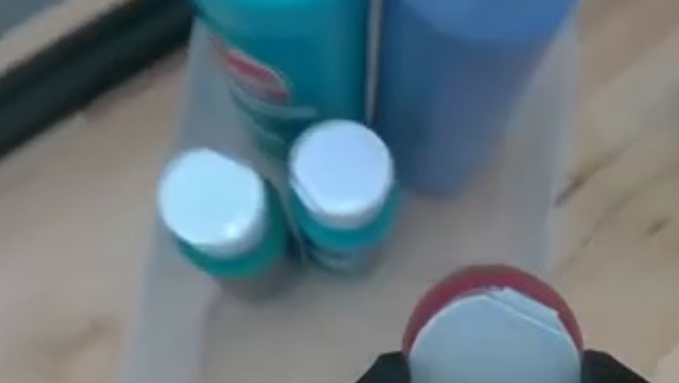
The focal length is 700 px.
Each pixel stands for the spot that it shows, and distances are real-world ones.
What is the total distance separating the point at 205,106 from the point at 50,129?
62 millimetres

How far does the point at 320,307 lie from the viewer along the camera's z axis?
0.917ft

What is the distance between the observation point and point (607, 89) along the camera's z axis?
0.995 feet

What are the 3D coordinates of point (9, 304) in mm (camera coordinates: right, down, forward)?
(-126, 45, 284)

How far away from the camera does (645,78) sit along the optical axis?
11.97 inches

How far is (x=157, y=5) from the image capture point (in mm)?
301

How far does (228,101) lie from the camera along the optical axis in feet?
0.99

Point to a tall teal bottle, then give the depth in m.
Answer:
[275,0], 0.167 m

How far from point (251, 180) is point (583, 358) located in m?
0.11

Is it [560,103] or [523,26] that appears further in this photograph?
[560,103]

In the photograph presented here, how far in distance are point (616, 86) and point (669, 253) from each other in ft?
0.26

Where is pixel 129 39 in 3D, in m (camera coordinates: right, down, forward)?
(-0.082, -0.060, 0.299)

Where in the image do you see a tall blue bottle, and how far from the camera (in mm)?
(467,31), 162 mm

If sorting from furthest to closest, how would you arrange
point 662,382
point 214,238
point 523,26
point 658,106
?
1. point 658,106
2. point 662,382
3. point 214,238
4. point 523,26

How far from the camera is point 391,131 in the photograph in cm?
23.4

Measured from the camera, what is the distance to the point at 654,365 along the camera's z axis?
0.27 meters

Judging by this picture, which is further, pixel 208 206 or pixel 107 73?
pixel 107 73

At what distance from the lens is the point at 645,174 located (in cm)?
29.2

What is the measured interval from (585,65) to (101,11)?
20.5cm
